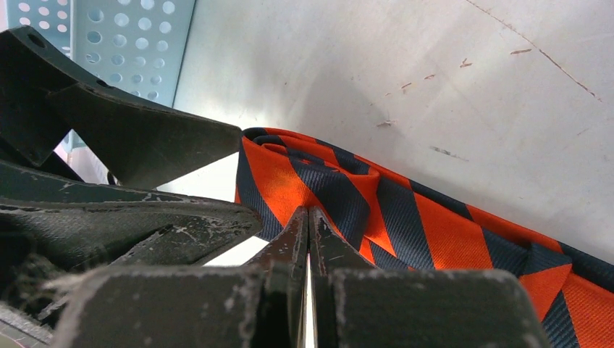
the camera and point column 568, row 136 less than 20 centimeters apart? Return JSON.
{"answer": true}
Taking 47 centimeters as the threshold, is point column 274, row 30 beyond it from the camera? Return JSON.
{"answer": false}
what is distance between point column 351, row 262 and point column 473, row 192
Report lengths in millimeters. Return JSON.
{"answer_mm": 81}
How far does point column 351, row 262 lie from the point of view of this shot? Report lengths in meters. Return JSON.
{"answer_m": 0.082}
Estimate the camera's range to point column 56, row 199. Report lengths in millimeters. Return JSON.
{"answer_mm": 94}
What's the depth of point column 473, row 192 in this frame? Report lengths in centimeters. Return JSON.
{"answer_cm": 13.5}
